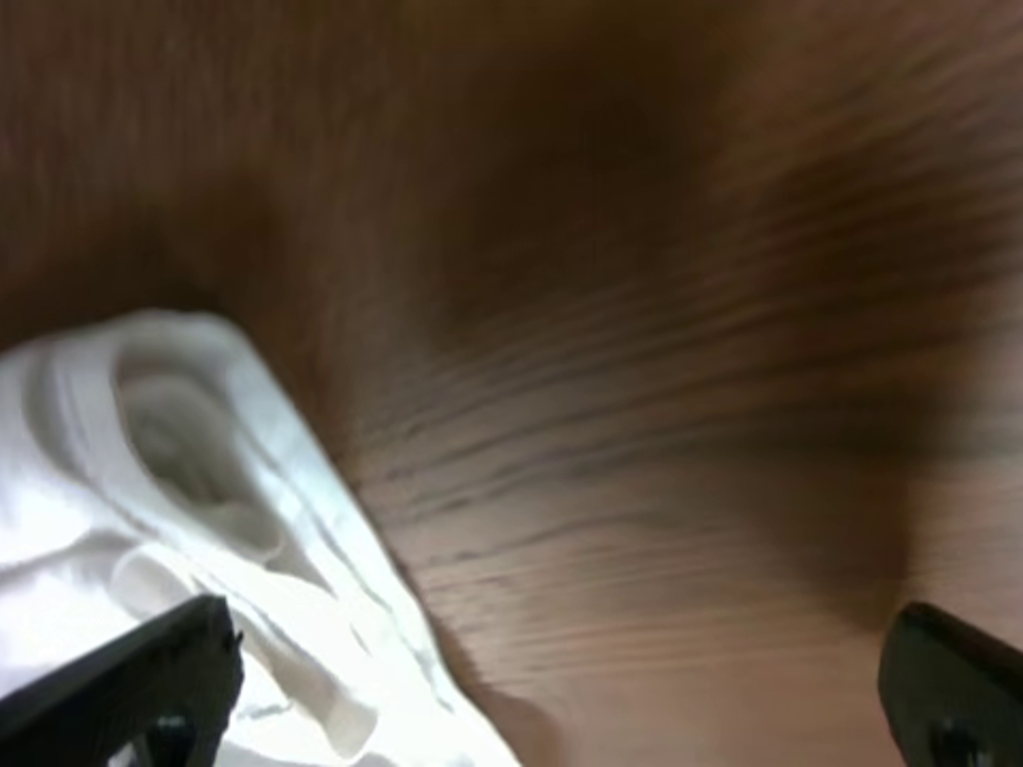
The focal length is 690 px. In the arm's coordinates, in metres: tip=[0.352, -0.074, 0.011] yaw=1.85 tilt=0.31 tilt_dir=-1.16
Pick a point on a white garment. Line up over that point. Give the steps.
White garment: at (114, 486)
Going straight down, the gripper lands at: (599, 539)
Gap right in the picture ~ -0.089 m
Gap up in the picture ~ -0.002 m
Picture right, in the arm's axes = (cos(yaw), sin(yaw)) = (cos(1.85), sin(1.85)) = (-0.276, 0.961)
Picture up, in the arm's axes = (-sin(yaw), cos(yaw)) = (-0.961, -0.276)
Move = gap right * picture right + gap up * picture up = -0.089 * (-0.276, 0.961) + (-0.002) * (-0.961, -0.276) = (0.026, -0.085) m
Goal = tip + move = (0.352, -0.074) + (0.026, -0.085) = (0.378, -0.159) m
Distance to move = sqrt(0.026**2 + (-0.085)**2) = 0.089 m
Lined up before moving (within 0.02 m)? 0.089 >= 0.02, so no
